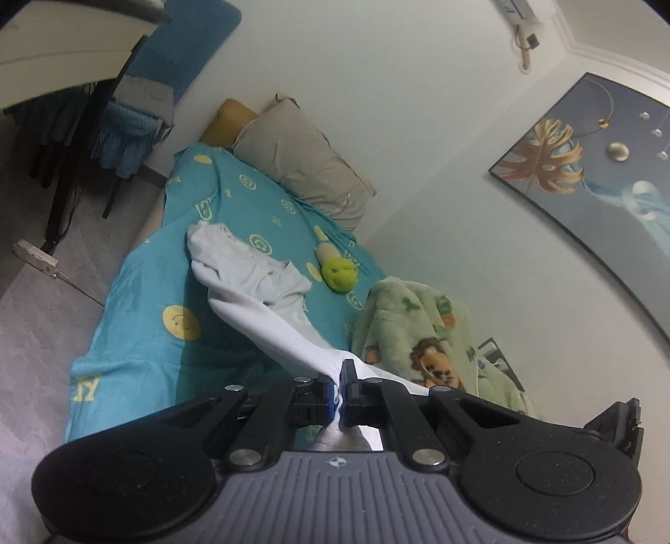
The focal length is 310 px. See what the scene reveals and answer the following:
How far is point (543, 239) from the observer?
3.472 ft

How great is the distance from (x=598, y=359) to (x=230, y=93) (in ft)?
5.796

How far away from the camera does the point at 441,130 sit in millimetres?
1462

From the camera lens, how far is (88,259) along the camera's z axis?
0.772 meters

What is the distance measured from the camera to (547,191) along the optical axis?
3.517 feet

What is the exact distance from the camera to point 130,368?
33.7 centimetres

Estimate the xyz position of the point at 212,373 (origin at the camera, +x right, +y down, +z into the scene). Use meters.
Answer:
(-0.184, 0.119, 0.420)

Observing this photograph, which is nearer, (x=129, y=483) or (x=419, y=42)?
(x=129, y=483)

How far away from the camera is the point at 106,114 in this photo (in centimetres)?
65.8

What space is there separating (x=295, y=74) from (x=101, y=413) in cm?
139.8

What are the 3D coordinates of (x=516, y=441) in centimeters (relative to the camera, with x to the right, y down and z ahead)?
(4.2, 3.6, 5.9)

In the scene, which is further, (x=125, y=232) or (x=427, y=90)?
(x=427, y=90)

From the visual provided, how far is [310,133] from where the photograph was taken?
121.8 cm

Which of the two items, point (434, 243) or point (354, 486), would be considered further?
point (434, 243)

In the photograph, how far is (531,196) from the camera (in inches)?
44.38

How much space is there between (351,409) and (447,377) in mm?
596

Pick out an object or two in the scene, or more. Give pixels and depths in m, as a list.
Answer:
- teal bed (138, 335): 0.379 m

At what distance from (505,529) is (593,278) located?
3.978 feet
